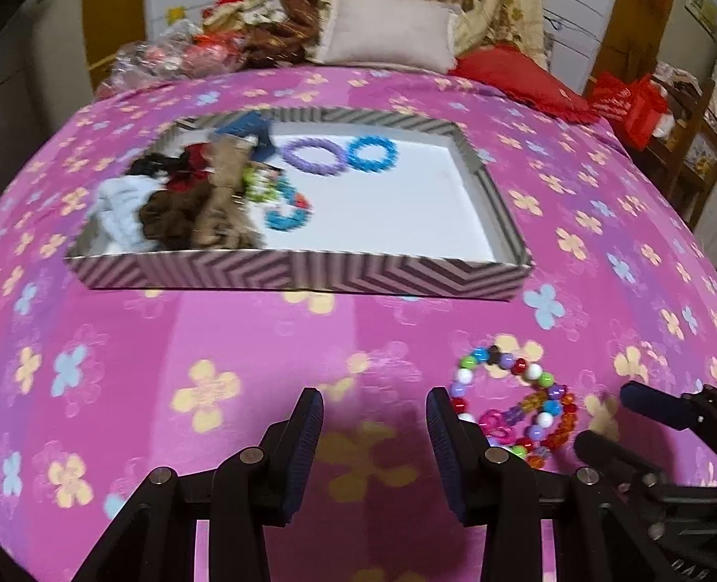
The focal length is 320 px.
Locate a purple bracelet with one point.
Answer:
[315,155]

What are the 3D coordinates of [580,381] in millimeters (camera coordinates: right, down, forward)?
(150, 59, 167)

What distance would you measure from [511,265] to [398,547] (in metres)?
0.17

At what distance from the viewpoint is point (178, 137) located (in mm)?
298

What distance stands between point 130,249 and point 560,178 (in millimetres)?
483

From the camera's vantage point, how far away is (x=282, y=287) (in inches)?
7.50

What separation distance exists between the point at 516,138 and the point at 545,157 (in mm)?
55

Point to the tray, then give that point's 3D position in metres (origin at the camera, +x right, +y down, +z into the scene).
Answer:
(299, 276), at (-0.034, -0.008, 0.181)

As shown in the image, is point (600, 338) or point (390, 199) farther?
point (390, 199)

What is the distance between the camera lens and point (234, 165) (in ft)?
0.71

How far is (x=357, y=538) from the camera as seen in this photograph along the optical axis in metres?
0.11

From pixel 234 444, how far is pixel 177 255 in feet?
0.36

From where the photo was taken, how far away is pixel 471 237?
9.42 inches

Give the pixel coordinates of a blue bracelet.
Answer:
(373, 154)

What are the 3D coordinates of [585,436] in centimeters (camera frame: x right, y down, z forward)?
(11.0, 6.9, 11.0)

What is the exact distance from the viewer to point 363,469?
0.13m

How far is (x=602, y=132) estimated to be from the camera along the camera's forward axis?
55.0 centimetres

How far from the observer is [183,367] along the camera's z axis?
0.16m

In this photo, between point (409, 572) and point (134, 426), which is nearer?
point (409, 572)

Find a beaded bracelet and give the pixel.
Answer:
(286, 213)

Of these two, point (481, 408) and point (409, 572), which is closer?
point (409, 572)
